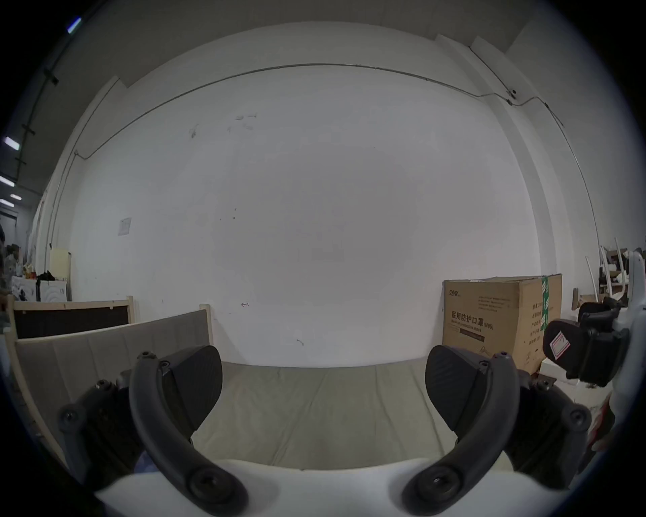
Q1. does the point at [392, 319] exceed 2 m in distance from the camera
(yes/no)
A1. No.

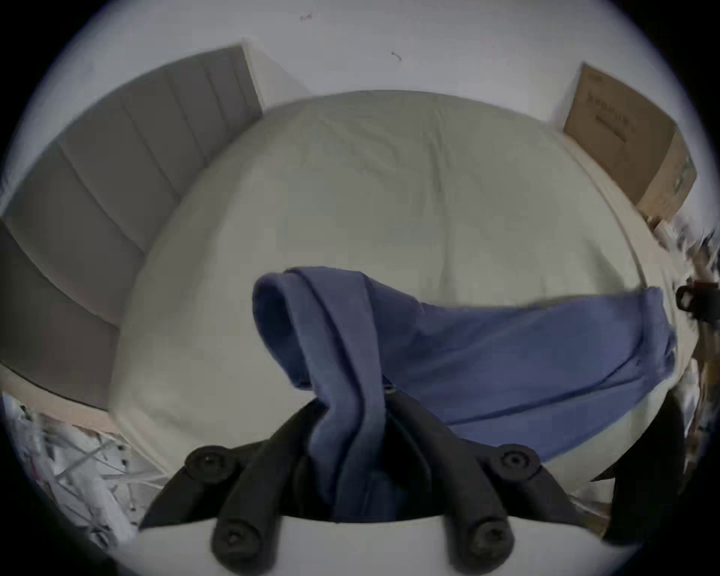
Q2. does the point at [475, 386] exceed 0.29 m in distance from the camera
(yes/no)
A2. No.

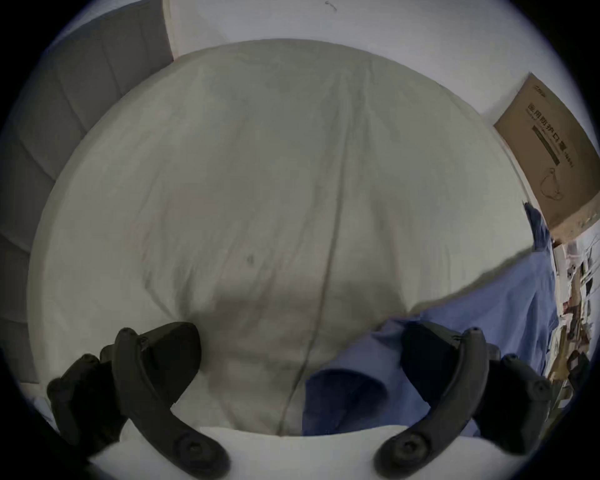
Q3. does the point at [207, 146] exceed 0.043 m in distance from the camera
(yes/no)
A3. Yes.

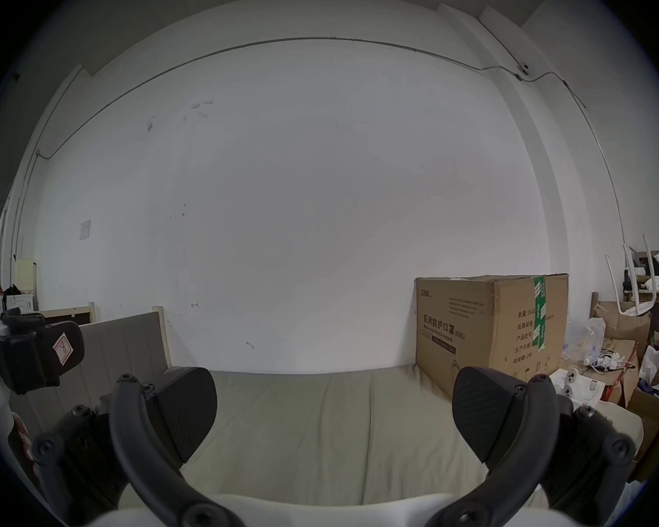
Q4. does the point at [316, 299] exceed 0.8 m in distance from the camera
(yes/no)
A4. Yes.

